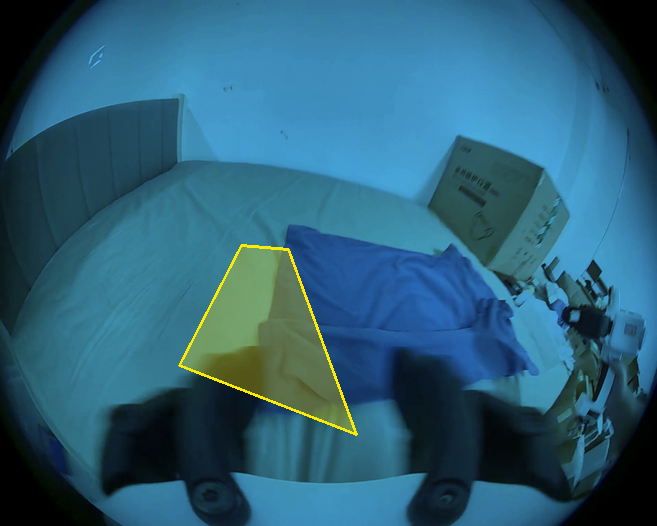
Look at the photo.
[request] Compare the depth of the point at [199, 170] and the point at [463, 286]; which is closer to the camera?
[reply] The point at [463, 286]
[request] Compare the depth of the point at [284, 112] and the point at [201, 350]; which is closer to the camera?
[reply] The point at [201, 350]
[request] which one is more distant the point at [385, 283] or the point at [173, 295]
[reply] The point at [385, 283]
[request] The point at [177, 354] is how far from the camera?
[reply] 182 mm
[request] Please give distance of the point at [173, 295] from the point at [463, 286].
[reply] 653 mm
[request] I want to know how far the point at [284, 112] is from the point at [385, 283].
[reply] 910 mm
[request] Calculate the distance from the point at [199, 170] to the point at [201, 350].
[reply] 822 mm
